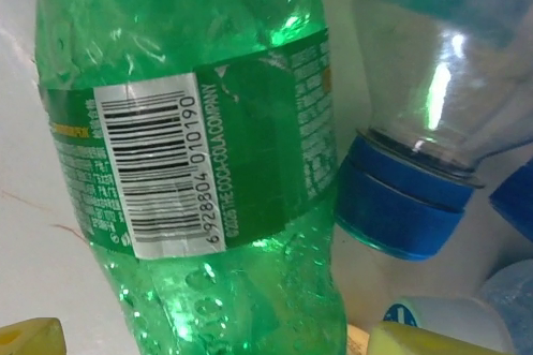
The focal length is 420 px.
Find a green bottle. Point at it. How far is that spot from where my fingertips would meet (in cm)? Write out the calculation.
Where the fingertips would meet: at (217, 339), depth ≈ 9.4 cm
Green bottle: at (192, 179), depth ≈ 6.8 cm
Ahead = object depth - fingertip depth = 6.8 - 9.4 = -2.6 cm
Right of the fingertips ≈ -0.4 cm
Down from the fingertips ≈ -3.5 cm
Distance = sqrt(ahead^2 + right^2 + down^2) = sqrt((-2.6)^2 + (-0.4)^2 + (-3.5)^2) = 4.4 cm
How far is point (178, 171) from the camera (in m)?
0.067
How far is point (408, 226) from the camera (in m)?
0.093
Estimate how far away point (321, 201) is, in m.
0.082
